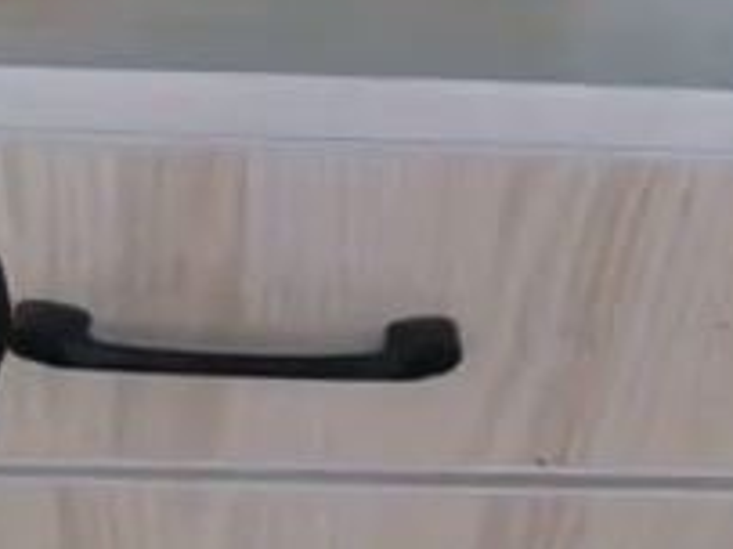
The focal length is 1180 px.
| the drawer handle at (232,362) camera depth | 13.9 inches |
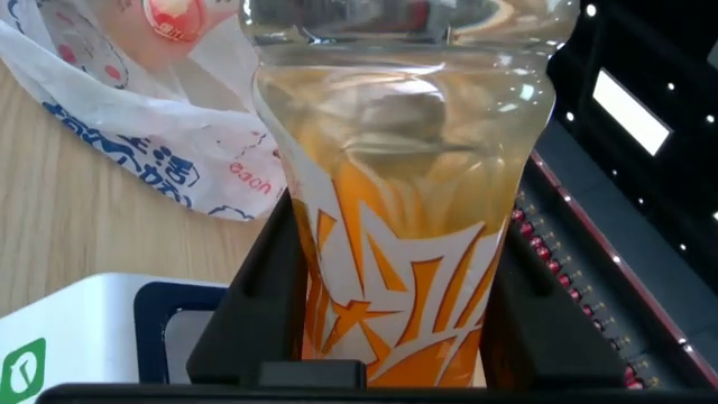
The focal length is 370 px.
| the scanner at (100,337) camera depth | 5.1 inches |
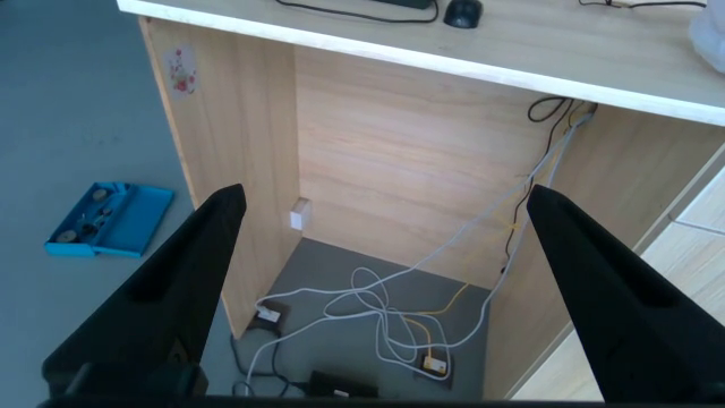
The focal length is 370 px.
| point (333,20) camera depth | 19.8 inches |
